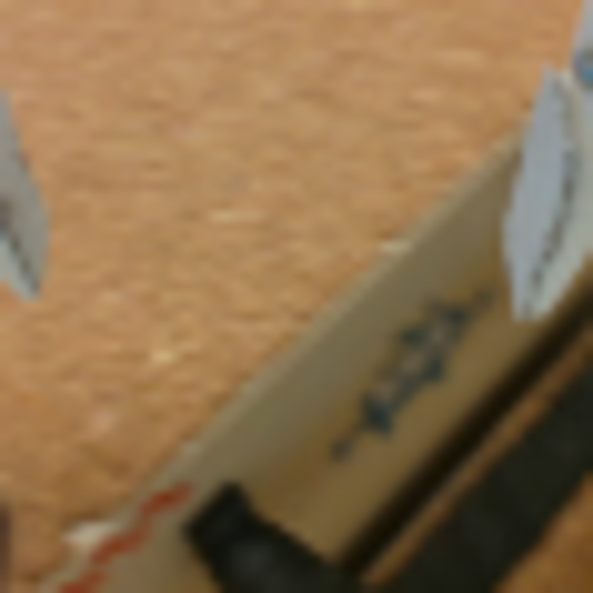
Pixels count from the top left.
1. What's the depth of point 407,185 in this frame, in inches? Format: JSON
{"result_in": 12.4}
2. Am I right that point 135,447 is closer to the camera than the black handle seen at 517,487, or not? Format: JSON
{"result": true}
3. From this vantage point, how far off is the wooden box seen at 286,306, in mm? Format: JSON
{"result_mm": 299}
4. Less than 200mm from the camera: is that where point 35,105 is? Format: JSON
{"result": false}
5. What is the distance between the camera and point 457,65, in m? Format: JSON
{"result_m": 0.335}
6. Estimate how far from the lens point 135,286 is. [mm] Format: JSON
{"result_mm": 307}
